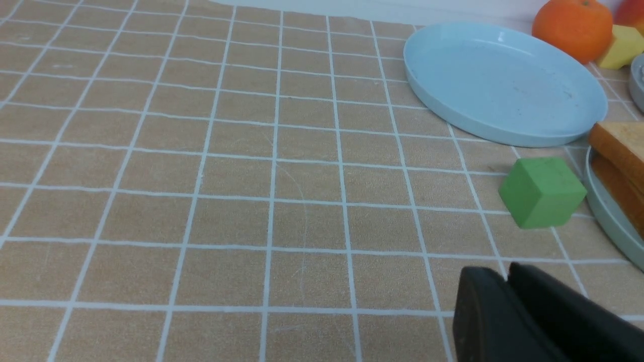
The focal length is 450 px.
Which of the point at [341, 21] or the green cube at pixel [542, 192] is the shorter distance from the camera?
the green cube at pixel [542, 192]

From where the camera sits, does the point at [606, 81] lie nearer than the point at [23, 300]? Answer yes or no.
no

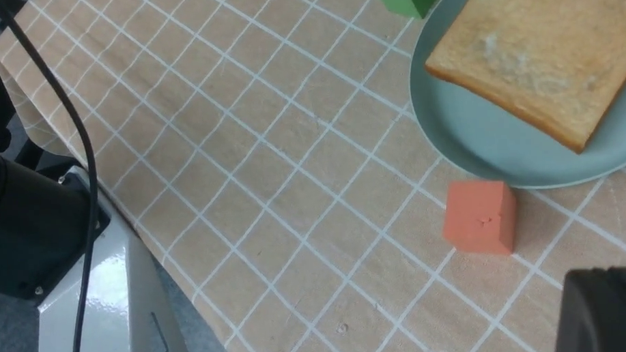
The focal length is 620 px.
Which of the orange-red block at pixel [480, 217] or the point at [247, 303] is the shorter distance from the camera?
the orange-red block at pixel [480, 217]

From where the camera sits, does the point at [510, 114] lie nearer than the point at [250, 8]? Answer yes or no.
yes

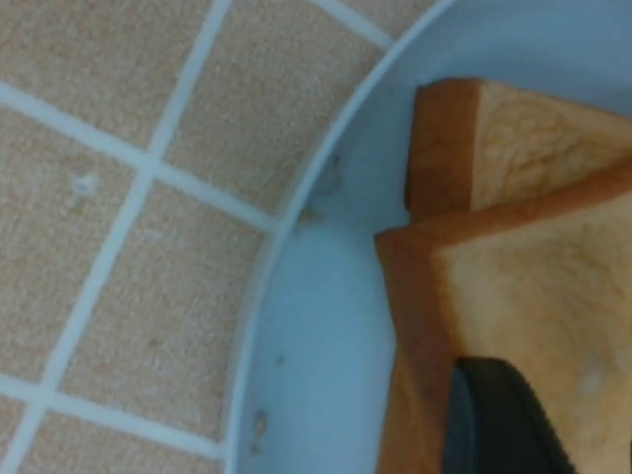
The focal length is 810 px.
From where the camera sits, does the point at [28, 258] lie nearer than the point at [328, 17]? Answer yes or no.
yes

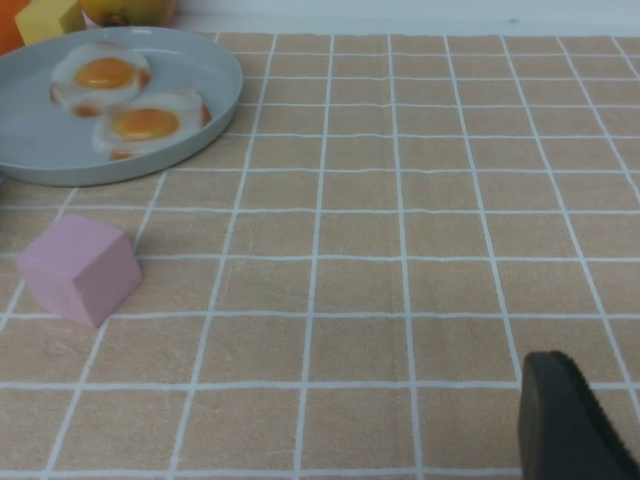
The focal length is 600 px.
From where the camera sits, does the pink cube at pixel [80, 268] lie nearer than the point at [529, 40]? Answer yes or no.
yes

